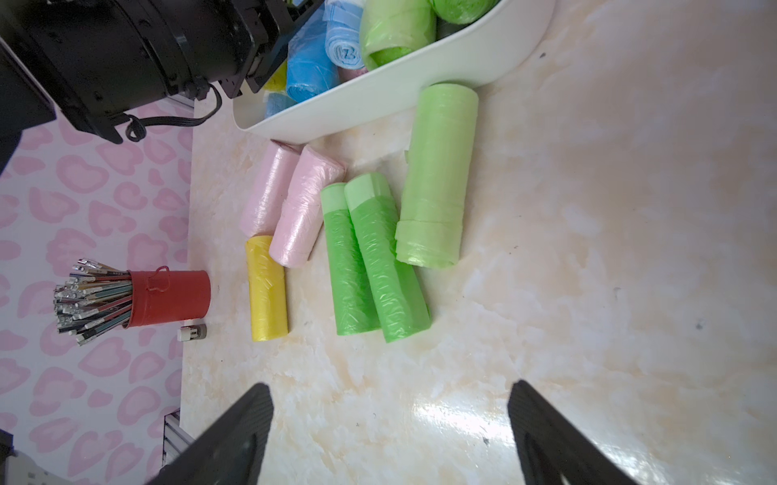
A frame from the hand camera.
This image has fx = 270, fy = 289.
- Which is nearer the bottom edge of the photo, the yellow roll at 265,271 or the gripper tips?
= The gripper tips.
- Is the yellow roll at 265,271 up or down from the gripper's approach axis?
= down
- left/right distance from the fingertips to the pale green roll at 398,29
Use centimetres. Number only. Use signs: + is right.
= 0.7
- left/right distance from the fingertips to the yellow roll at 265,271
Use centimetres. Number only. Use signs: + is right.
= -16.2
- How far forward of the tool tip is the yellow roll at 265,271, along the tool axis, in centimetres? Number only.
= 24.5
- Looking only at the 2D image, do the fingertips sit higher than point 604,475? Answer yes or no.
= Yes.
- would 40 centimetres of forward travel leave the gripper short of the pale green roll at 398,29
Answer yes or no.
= No.
